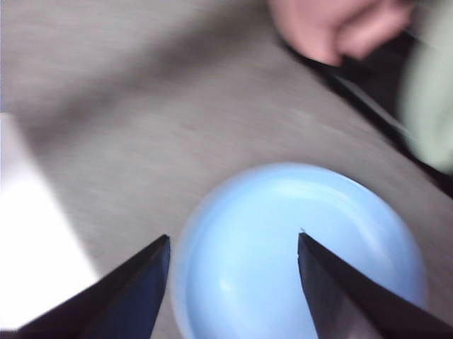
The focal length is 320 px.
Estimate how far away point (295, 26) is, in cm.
30.9
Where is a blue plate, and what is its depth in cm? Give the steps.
Position in the image: (236, 289)
Edges: (175, 251), (418, 251)
Size in pixels = 418 - 175 = 243 px
Actual size ≈ 22.4 cm
Depth = focal length × actual size / size in pixels = 320 × 22.4 / 243 = 29.5 cm
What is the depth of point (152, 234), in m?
0.31
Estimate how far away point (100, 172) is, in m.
0.34
